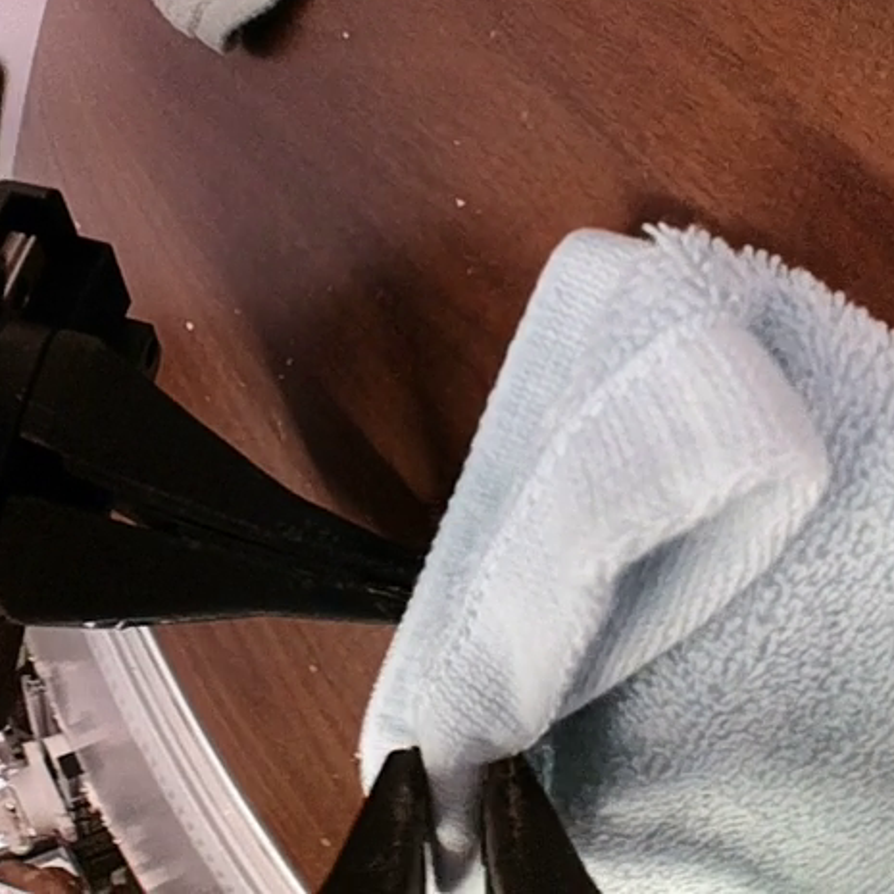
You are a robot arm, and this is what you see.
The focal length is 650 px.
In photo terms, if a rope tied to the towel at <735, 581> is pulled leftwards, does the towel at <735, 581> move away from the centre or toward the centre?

toward the centre

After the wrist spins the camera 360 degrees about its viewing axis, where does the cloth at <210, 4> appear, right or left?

left

